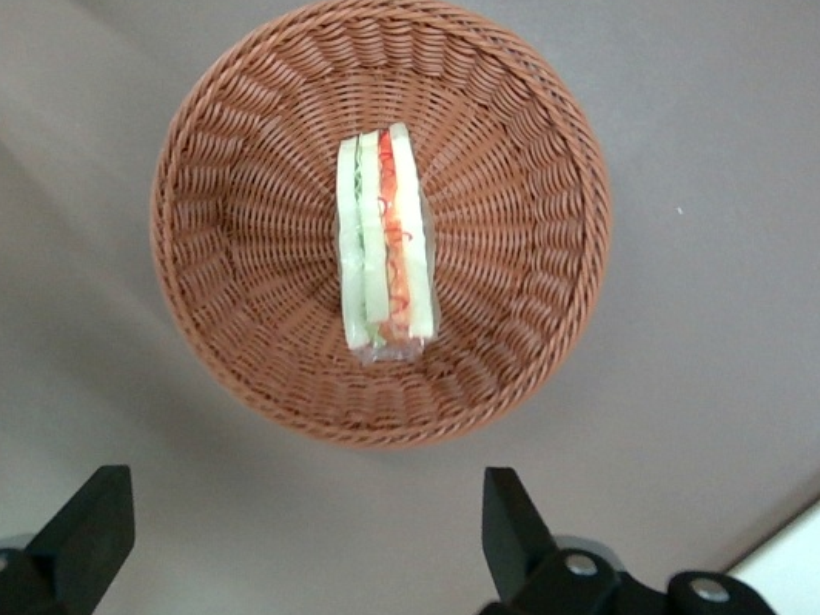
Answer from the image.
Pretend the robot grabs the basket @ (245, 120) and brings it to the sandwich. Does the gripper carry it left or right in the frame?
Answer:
right
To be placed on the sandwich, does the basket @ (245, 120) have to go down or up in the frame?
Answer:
down
